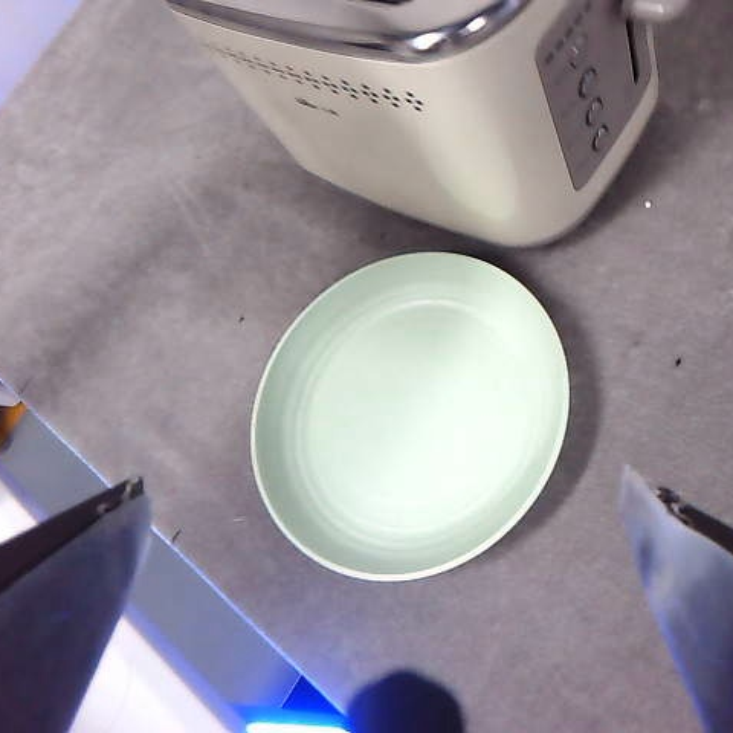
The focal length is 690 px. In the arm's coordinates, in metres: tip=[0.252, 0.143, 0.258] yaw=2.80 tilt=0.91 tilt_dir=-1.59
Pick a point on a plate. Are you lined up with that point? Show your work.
Plate: at (411, 411)
Going straight down, the gripper lands at: (571, 633)
Gap right in the picture ≈ -0.080 m
Gap up in the picture ≈ 0.127 m
Picture right, in the arm's axes = (cos(yaw), sin(yaw)) = (cos(2.80), sin(2.80)) = (-0.942, 0.335)
Picture up, in the arm's axes = (-sin(yaw), cos(yaw)) = (-0.335, -0.942)
Move = gap right × picture right + gap up × picture up = -0.080 × (-0.942, 0.335) + 0.127 × (-0.335, -0.942) = (0.033, -0.146) m
New position = tip + move = (0.252, 0.143) + (0.033, -0.146) = (0.285, -0.003) m
Distance to move = √(0.033² + (-0.146)²) = 0.150 m
Lined up (within 0.02 m)? 0.150 ≥ 0.02, so no
